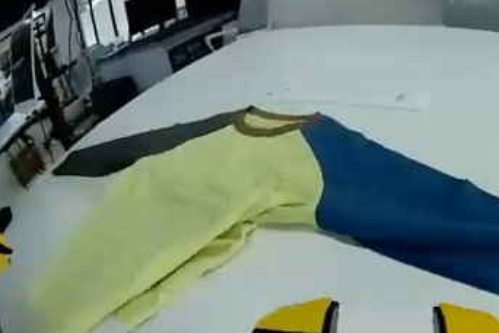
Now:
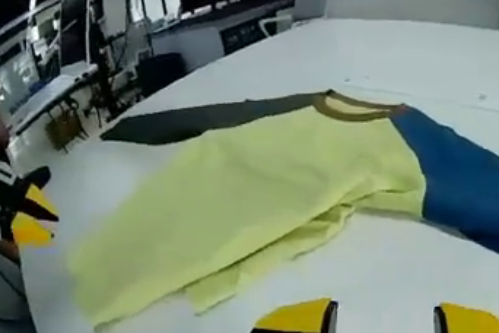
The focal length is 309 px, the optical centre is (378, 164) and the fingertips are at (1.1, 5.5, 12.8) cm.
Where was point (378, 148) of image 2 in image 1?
[285, 161]
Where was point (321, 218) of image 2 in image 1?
[224, 236]
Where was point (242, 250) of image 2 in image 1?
[161, 271]
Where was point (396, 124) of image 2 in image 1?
[305, 135]
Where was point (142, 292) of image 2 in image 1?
[87, 316]
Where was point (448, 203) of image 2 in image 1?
[346, 212]
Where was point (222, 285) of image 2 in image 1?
[146, 305]
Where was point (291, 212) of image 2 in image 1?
[199, 232]
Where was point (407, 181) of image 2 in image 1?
[305, 193]
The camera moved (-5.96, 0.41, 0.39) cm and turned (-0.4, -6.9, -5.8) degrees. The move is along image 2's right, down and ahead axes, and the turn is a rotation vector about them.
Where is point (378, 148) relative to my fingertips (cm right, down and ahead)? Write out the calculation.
In image 1: (285, 161)
Lens distortion: small
With the camera's turn undone = (285, 161) rotated by (0.4, 6.9, 5.8) degrees = (325, 152)
Parallax in x = 325 − 378 = -53 px
Pixels from centre = 325 − 378 = -53 px
Depth = (focal length × move right − pixels from centre × move ahead) / parallax = (309 × (-5.96) − (-53) × 0.39) / (-53) = (-1841.64 − (-20.67)) / (-53) = -1820.97 / (-53) = 34.4 cm
Right of the camera = (x − centre x) × depth / focal length = (378 − 378) × 34.4 / 309 = 0.0 cm
Down from the camera = (y − centre y) × depth / focal length = (148 − 164) × 34.4 / 309 = -1.8 cm
Offset = (right, down, depth) − fingertips = (0.0, -1.8, 34.4) − (1.1, 5.5, 12.8) = (-1.1, -7.3, 21.6) cm
Between the fingers? no
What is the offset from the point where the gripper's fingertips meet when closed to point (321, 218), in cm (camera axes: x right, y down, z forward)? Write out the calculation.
In image 1: (224, 236)
Lens distortion: too large to triangulate
Estimated depth ≈ 25.1 cm
Right of the camera = (x − centre x) × depth / focal length = (321 − 378) × 25.1 / 309 = -4.6 cm
Down from the camera = (y − centre y) × depth / focal length = (218 − 164) × 25.1 / 309 = 4.4 cm
Offset = (right, down, depth) − fingertips = (-4.6, 4.4, 25.1) − (1.1, 5.5, 12.8) = (-5.7, -1.1, 12.3) cm
Between the fingers? no
